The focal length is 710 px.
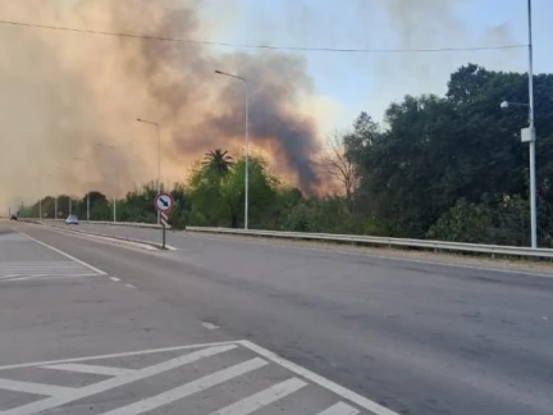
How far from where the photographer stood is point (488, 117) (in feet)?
131

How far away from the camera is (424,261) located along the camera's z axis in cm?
2464

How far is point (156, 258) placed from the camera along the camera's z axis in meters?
28.2

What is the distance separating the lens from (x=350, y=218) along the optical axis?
45.8m

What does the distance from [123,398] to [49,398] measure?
0.69m

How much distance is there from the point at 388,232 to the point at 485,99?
9.61 m

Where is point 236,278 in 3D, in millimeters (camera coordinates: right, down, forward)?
(-1056, 1868, 18812)

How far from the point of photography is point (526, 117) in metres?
40.6

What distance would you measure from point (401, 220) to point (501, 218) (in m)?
8.80

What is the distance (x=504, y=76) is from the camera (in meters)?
42.3

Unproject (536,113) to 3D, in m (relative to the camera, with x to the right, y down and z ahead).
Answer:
(14.92, -5.39, 40.21)

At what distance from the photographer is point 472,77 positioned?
44.8 metres

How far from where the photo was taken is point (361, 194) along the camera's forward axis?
152 feet

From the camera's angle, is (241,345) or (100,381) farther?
(241,345)

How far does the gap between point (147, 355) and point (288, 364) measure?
1805 millimetres

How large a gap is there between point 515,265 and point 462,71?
25.9m

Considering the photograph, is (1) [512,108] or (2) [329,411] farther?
(1) [512,108]

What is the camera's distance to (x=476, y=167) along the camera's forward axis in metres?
38.6

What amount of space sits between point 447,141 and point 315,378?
3411 centimetres

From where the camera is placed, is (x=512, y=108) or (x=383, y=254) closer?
(x=383, y=254)

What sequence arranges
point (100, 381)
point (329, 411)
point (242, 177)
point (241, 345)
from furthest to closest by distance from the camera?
point (242, 177) > point (241, 345) > point (100, 381) > point (329, 411)

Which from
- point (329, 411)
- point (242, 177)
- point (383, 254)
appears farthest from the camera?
point (242, 177)

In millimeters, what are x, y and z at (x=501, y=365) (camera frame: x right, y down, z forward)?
(2532, 1782, 7950)
